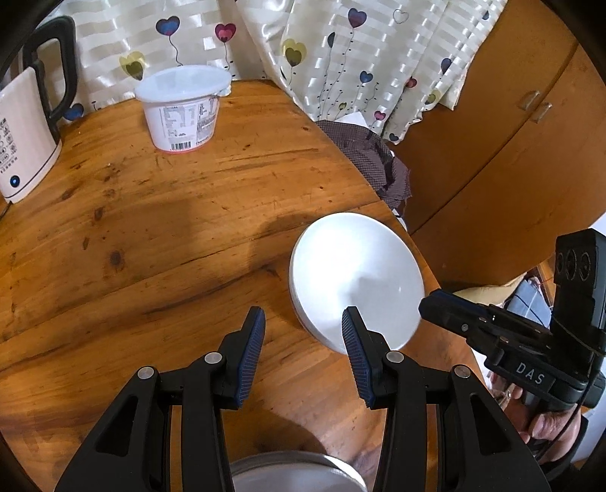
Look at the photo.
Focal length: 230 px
farther target (the spot at (x=342, y=395), the spot at (x=211, y=214)): spot at (x=211, y=214)
the spot at (x=354, y=224) depth (cm): 18.5
straight-line distance the spot at (x=431, y=413) to the spot at (x=342, y=395) (cm): 11.9
depth to the spot at (x=431, y=413) (cm): 18.0
distant one of the spot at (x=171, y=198), the spot at (x=249, y=424): spot at (x=171, y=198)
